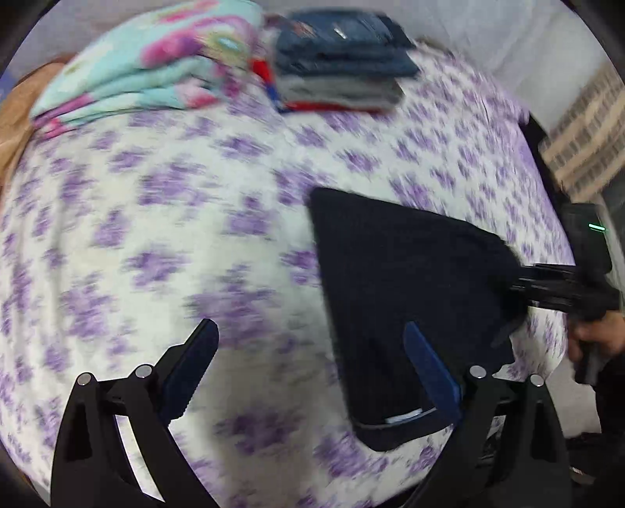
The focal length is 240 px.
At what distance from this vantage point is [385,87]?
1.036 feet

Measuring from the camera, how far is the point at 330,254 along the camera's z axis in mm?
227

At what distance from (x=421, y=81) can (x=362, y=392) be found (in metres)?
0.722

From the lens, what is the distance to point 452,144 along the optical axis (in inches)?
16.57

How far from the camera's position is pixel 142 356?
0.157 m

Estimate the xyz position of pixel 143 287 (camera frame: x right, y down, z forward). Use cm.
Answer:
(-15.2, 2.9, 18.1)

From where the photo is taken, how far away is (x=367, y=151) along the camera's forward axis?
1.071 ft

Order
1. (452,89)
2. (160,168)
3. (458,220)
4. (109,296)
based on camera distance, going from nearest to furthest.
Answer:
(109,296), (160,168), (458,220), (452,89)

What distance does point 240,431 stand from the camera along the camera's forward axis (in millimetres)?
153

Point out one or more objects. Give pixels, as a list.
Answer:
- folded flowered blanket (145, 67)

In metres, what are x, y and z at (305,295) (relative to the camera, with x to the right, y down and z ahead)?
(-0.004, 0.035, 0.216)

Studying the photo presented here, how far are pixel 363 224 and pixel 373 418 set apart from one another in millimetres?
192

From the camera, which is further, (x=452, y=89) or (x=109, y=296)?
(x=452, y=89)

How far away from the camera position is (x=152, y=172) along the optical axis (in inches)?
9.00

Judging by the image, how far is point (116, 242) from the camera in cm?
18.9

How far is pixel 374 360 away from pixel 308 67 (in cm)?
36.6

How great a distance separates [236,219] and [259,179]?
0.058 meters

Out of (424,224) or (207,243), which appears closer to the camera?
(207,243)
